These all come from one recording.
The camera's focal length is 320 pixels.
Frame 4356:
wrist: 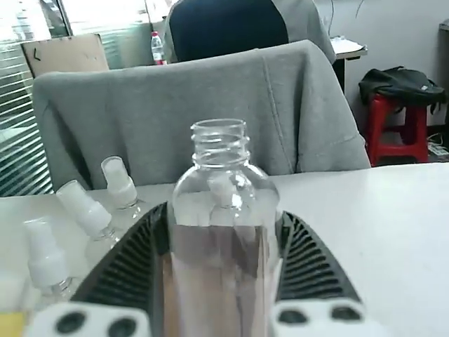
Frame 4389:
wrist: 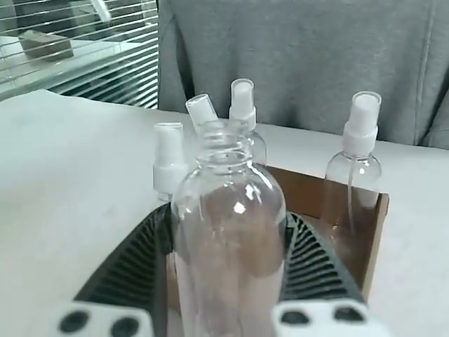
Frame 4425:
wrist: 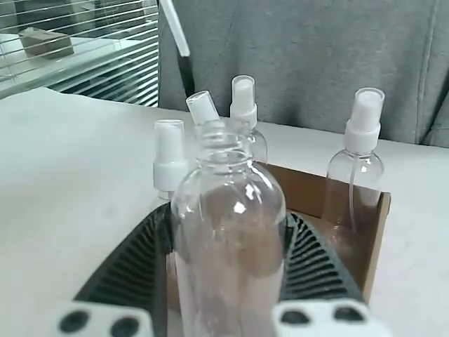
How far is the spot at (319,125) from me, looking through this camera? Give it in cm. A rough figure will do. Approx. 48cm.
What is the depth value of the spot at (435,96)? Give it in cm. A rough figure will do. Approx. 42cm.
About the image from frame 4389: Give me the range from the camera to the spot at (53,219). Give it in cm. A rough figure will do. Approx. 34cm.
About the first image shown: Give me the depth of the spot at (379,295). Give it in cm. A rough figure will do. Approx. 30cm.
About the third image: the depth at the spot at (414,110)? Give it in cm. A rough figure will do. Approx. 43cm.
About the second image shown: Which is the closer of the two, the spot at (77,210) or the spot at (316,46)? The spot at (77,210).
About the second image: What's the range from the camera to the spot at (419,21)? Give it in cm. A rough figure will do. Approx. 37cm.
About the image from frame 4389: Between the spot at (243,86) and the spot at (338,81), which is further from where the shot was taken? The spot at (338,81).
